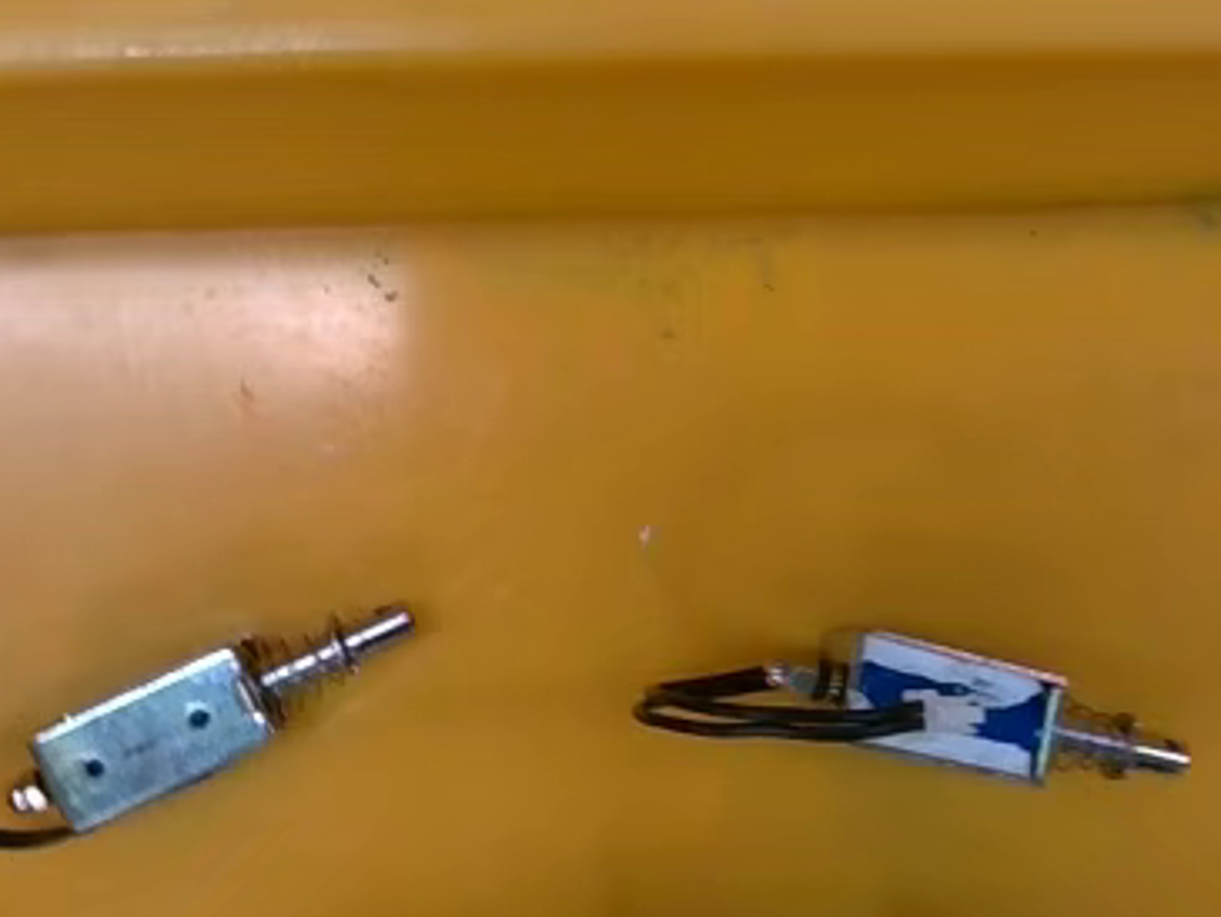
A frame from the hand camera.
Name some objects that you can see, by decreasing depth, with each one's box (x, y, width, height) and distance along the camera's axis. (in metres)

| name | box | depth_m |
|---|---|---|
| small metal solenoid | [826, 629, 365, 154] | 0.176 |
| small metal solenoid | [10, 606, 405, 227] | 0.172 |

